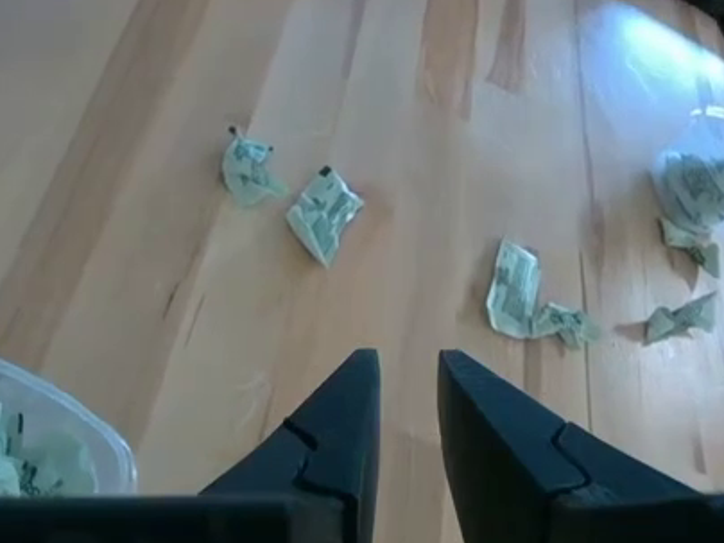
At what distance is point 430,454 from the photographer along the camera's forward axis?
272 mm

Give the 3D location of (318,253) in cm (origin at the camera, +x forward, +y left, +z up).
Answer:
(28.8, 2.1, 0.9)

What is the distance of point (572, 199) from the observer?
39.9 centimetres

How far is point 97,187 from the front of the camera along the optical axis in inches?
10.35

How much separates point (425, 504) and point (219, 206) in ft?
0.553

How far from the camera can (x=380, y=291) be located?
30.1cm

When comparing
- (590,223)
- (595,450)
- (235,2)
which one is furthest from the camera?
(590,223)

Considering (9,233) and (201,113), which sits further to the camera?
(201,113)

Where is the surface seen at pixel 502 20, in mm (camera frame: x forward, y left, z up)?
(461, -111, 197)

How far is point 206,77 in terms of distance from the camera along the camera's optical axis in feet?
1.036

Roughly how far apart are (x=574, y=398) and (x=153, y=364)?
0.728 ft

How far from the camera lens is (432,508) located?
26.1cm

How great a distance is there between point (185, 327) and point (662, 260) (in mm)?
329

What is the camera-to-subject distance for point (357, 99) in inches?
14.00

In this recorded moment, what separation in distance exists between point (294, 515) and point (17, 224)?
25.1cm

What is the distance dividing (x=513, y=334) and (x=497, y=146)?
137 millimetres

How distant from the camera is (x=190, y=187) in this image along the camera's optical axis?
11.12 inches

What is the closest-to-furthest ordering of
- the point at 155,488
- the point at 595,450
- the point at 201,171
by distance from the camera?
1. the point at 595,450
2. the point at 155,488
3. the point at 201,171

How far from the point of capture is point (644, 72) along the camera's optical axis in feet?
1.707

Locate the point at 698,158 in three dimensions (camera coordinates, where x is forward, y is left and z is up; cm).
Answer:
(41.2, -23.8, 8.0)

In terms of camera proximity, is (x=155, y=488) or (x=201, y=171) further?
(x=201, y=171)

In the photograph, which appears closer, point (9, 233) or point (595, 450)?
point (595, 450)

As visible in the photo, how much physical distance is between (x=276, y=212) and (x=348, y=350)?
0.079 metres
